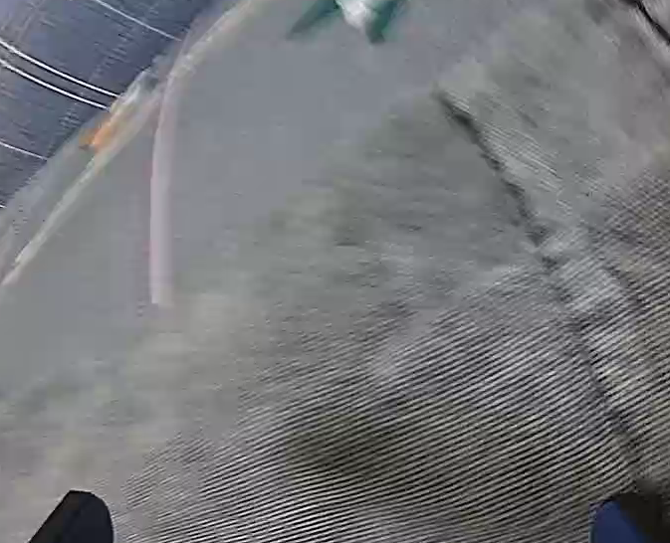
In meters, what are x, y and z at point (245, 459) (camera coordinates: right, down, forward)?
(-0.026, 0.054, 0.170)

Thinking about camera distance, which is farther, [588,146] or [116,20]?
[116,20]

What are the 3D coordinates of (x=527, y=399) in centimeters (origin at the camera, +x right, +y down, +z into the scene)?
(3.9, 2.6, 12.0)

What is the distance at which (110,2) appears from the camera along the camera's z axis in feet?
1.376

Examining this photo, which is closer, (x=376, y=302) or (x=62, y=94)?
(x=376, y=302)

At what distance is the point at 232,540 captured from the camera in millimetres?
162

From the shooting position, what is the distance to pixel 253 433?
171mm

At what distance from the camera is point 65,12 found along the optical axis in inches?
16.45

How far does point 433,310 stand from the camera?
0.473 feet

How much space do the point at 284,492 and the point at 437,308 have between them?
63 mm

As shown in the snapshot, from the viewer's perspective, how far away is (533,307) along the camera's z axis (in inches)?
5.00

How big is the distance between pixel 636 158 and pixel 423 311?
6.2 cm

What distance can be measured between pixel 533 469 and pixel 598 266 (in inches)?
1.75

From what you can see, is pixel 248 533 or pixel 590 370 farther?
pixel 248 533

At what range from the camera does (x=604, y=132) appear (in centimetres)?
13.0

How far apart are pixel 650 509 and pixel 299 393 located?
98mm

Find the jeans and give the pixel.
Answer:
(434, 416)

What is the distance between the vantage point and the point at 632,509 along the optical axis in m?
0.090
